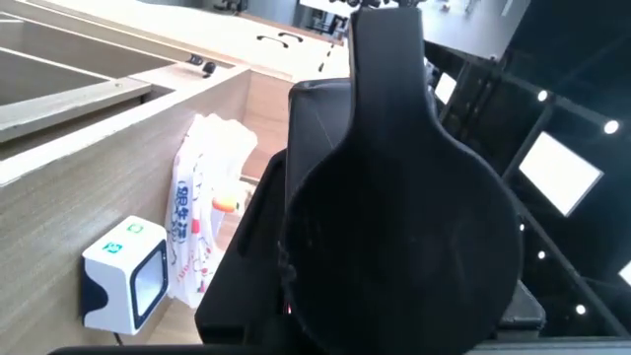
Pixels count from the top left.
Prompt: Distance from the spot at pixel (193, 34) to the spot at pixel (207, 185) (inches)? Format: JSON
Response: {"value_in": 29.7}

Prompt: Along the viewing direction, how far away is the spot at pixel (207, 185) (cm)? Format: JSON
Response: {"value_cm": 53.1}

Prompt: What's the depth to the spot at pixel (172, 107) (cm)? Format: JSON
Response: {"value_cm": 47.9}

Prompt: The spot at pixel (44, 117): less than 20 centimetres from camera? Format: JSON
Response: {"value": false}

